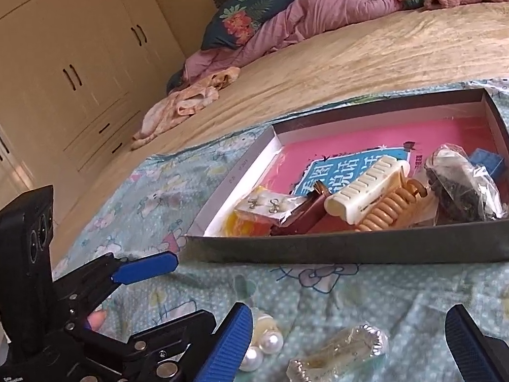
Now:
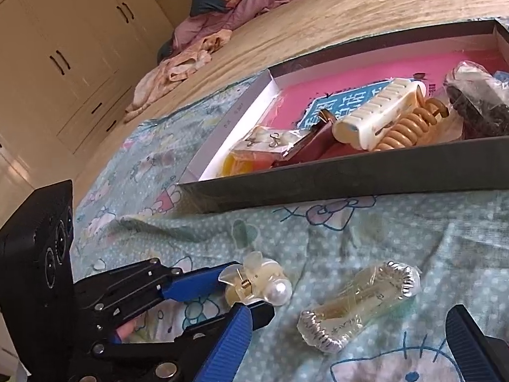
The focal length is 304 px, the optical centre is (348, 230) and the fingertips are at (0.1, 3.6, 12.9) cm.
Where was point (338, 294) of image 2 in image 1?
[321, 348]
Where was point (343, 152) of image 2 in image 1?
[331, 227]
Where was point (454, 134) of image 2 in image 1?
[430, 213]
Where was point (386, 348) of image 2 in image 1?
out of view
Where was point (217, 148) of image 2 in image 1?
[222, 203]
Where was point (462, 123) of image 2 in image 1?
[437, 204]
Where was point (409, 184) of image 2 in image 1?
[388, 256]
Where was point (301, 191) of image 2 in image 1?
[295, 254]
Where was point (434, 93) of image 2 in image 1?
[418, 169]
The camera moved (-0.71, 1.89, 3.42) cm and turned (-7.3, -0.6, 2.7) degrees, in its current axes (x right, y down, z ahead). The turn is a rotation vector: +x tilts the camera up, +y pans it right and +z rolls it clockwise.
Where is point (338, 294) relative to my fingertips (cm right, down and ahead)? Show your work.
In image 1: (321, 348)
Lens distortion: too large to triangulate
Depth ≈ 17.5 cm
Right of the camera = (x - centre x) * depth / focal length = (338 - 348) * 17.5 / 304 = -0.6 cm
Down from the camera = (y - centre y) * depth / focal length = (294 - 230) * 17.5 / 304 = 3.7 cm
From the fingertips = (right, down, depth) - fingertips = (-0.6, 3.7, 17.5) - (0.1, 3.6, 12.9) = (-0.7, 0.1, 4.6) cm
Between the fingers? no
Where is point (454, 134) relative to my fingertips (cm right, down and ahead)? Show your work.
In image 1: (430, 213)
Lens distortion: too large to triangulate
Depth ≈ 18.2 cm
Right of the camera ≈ 6.9 cm
Down from the camera ≈ -6.2 cm
From the fingertips = (right, down, depth) - fingertips = (6.9, -6.2, 18.2) - (0.1, 3.6, 12.9) = (6.8, -9.8, 5.3) cm
Between the fingers? no
